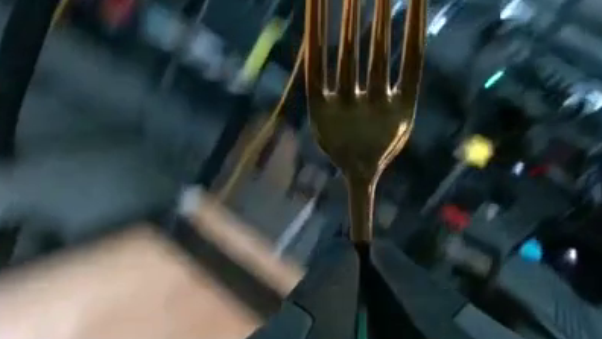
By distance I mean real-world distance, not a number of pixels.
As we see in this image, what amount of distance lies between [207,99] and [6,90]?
1.31 m

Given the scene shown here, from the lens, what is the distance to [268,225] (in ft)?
9.62

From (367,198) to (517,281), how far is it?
0.94m

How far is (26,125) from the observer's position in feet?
8.17

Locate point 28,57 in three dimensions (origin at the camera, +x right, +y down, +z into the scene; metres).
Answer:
(-1.090, -0.449, 1.953)

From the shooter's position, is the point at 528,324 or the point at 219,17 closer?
the point at 528,324

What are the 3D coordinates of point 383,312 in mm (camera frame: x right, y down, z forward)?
(14, 24, 81)

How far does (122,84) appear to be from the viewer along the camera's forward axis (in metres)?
3.71

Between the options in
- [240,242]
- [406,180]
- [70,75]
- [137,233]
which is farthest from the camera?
[70,75]

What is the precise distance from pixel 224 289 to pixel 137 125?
277.9 cm

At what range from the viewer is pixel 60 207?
2.05 meters

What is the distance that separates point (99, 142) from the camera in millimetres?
2744

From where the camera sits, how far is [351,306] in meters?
0.07

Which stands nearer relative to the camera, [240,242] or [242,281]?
[242,281]

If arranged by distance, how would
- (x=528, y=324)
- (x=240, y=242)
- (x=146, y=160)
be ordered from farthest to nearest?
(x=146, y=160)
(x=528, y=324)
(x=240, y=242)

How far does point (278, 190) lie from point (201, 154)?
624 mm

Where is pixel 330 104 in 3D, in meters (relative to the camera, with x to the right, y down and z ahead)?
(0.007, -0.015, 0.111)

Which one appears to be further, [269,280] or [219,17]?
[219,17]

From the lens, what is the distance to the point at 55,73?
3.23 metres

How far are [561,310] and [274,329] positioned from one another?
123.2 cm

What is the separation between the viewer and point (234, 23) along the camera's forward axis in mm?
2991

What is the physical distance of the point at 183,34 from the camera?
227.5 cm

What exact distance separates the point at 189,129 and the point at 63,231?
9.047ft
